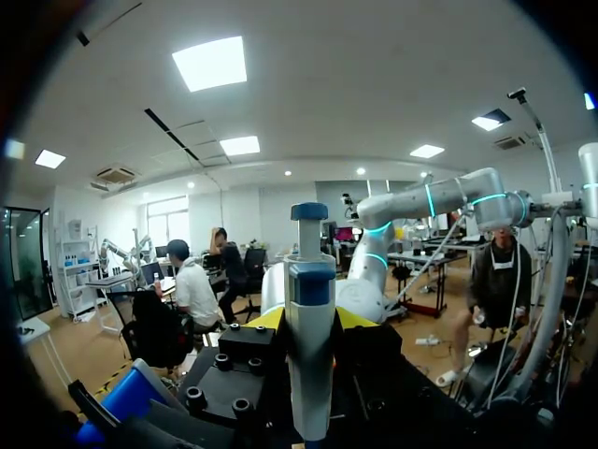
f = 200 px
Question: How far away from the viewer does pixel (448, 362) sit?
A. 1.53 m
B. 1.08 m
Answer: B

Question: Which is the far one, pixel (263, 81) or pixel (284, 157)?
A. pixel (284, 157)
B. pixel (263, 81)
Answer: A

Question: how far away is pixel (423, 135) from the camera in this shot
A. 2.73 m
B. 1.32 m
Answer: A

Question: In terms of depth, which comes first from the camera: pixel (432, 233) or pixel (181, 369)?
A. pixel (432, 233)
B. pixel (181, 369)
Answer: B

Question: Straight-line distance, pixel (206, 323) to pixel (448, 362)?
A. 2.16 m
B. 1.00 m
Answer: A

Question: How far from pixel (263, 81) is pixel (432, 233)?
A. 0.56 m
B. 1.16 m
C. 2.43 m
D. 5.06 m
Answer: D

